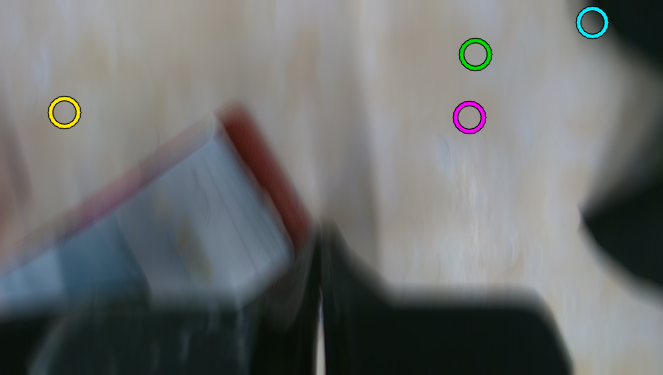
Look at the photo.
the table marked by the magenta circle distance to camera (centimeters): 14
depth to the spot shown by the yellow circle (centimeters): 16
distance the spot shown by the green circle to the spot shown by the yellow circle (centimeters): 19
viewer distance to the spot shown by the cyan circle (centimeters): 13
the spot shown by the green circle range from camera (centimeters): 13
